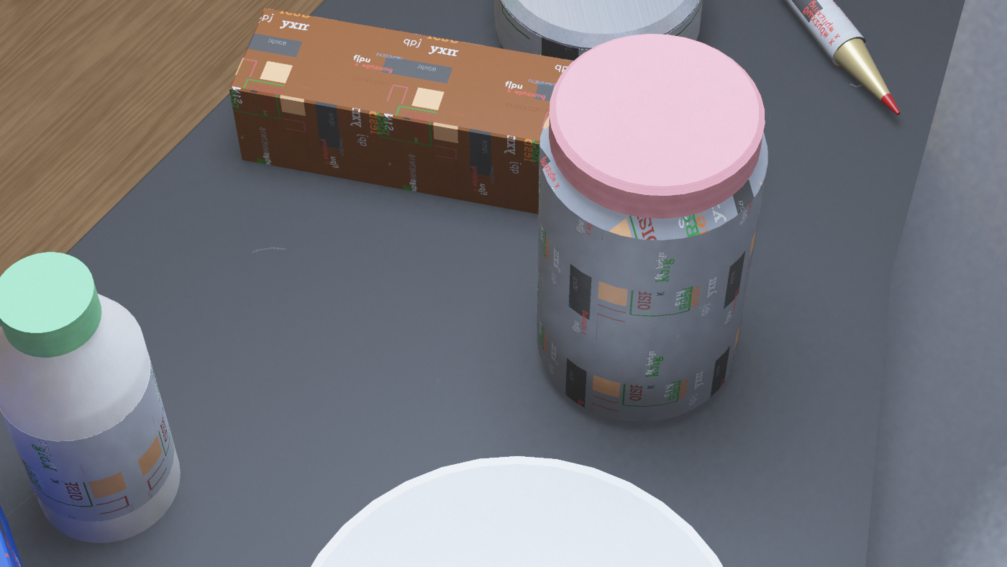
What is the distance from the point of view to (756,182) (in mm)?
582

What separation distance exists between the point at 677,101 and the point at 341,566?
18.5 centimetres

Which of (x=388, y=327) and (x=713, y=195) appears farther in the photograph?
(x=388, y=327)

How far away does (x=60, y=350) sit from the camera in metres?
0.559

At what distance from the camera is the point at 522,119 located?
689mm

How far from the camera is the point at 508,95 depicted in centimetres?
69.7

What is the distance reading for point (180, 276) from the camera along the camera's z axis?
0.701 meters

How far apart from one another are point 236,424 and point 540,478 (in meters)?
0.115

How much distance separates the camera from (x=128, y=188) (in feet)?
5.236

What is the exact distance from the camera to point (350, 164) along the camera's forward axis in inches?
28.33

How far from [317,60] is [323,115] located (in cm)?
2.3

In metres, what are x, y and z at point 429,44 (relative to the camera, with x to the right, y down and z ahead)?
(-0.028, -0.091, 0.712)

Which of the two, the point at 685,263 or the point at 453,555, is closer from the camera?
the point at 685,263

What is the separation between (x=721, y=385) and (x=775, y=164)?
0.368 ft

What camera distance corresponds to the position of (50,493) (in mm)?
613

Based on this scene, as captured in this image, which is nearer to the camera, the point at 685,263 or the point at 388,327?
the point at 685,263

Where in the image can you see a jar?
(647,224)

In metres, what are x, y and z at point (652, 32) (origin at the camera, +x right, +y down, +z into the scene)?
(0.058, -0.098, 0.729)
